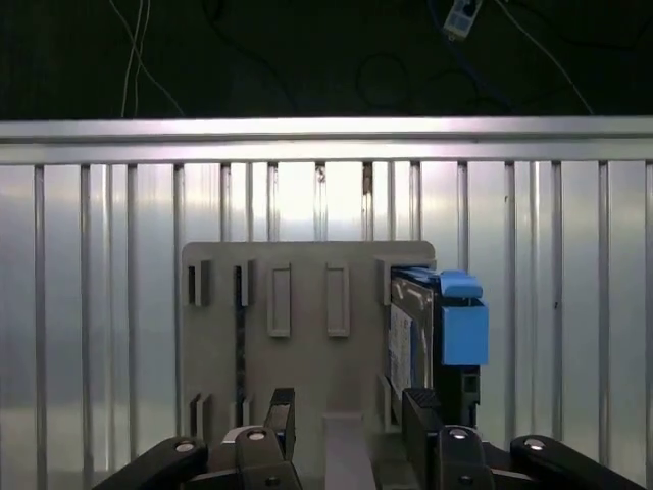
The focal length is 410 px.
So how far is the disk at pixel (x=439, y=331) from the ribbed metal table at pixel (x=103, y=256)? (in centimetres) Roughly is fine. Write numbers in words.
twenty-nine centimetres
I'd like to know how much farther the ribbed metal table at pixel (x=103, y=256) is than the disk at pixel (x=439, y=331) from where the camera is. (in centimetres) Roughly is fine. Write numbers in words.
sixteen centimetres
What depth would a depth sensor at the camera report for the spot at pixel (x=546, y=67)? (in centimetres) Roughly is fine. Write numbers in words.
one hundred fifteen centimetres
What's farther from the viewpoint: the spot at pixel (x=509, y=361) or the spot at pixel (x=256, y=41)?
the spot at pixel (x=256, y=41)
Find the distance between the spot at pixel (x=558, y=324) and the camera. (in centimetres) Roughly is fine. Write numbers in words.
thirty-four centimetres
